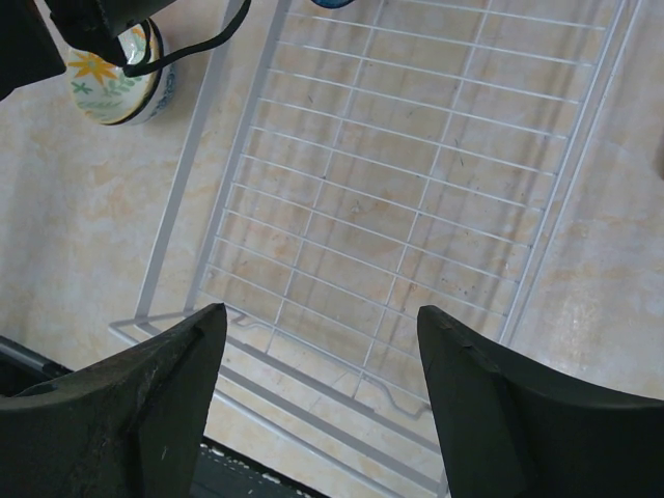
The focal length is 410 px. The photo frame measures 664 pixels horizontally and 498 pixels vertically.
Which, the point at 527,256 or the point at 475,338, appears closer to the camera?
the point at 475,338

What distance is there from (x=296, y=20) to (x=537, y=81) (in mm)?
238

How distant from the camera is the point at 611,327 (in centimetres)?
30.4

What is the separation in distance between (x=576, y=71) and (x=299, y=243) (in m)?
0.274

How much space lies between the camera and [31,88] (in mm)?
540

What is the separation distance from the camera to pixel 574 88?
0.319 m

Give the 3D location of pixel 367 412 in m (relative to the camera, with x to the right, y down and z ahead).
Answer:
(0.032, 0.144, 0.365)

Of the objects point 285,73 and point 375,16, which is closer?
point 375,16

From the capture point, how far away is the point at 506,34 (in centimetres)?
33.7

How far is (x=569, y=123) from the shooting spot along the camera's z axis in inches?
12.57

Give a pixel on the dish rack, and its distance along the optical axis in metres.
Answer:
(415,187), 0.359 metres

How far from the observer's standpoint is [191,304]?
1.430ft

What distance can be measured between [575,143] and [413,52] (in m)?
0.159

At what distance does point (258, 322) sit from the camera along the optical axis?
1.336 feet

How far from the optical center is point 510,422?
0.074 m

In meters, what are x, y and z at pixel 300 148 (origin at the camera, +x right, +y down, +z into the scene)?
(-0.031, -0.102, 0.399)

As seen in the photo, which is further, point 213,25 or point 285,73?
point 213,25

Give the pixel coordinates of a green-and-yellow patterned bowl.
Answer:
[114, 67]

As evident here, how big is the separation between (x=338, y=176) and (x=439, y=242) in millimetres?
112
